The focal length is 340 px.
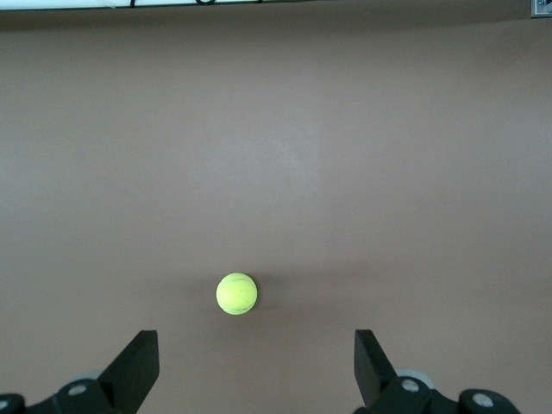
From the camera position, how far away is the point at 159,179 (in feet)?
1.804

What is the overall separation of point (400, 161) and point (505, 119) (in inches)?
7.49

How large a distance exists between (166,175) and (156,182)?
0.064ft

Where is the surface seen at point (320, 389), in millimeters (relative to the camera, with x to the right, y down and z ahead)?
(71, 305, 567)

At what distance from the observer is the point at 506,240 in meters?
0.559

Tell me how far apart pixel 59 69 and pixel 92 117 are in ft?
0.312

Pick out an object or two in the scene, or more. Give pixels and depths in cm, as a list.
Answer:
- ball (237,293): 51.5 cm

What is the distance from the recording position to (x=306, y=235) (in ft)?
1.824

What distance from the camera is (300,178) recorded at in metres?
0.551

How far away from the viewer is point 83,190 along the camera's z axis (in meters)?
0.550

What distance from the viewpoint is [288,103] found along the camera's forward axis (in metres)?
0.547

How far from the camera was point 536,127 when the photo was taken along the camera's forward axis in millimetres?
552

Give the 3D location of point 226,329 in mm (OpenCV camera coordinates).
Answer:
(-88, 201, 563)

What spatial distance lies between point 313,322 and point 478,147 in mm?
401

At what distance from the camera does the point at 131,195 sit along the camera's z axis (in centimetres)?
55.1
